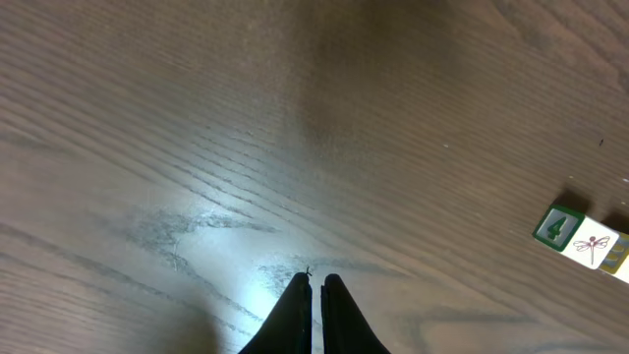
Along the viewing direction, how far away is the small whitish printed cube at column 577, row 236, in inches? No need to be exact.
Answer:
8
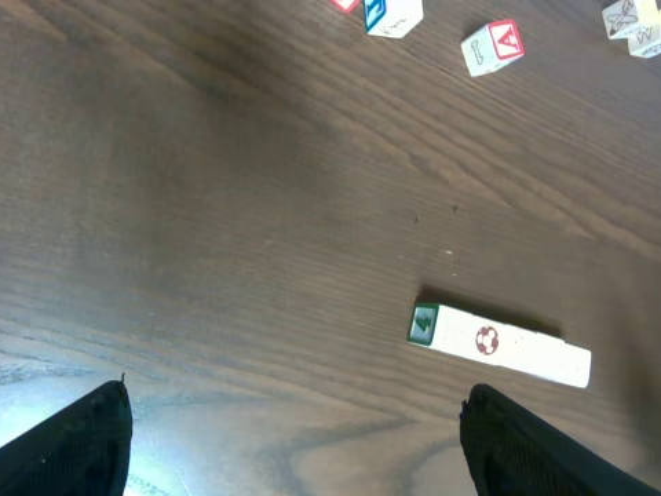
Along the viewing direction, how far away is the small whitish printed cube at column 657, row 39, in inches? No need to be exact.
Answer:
16
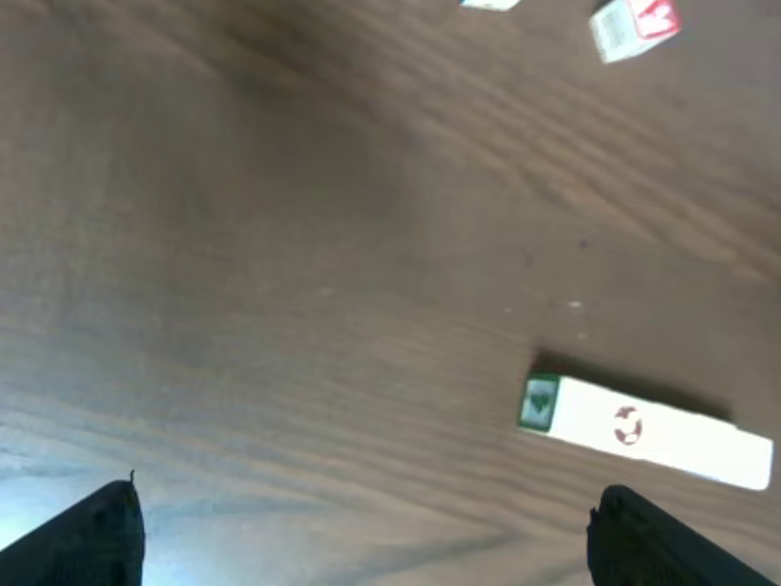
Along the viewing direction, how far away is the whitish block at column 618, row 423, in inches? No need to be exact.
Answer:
12
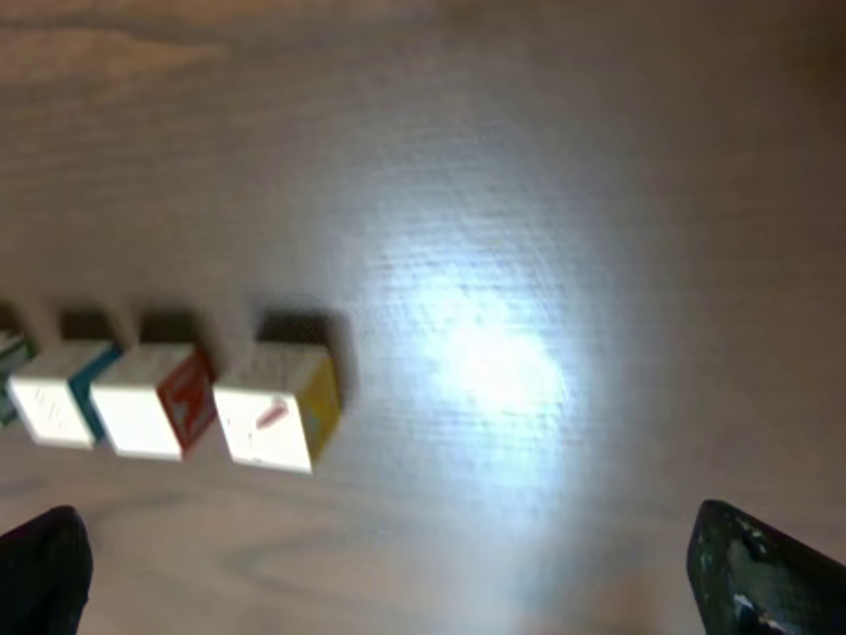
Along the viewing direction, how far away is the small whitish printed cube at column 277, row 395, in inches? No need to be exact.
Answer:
7
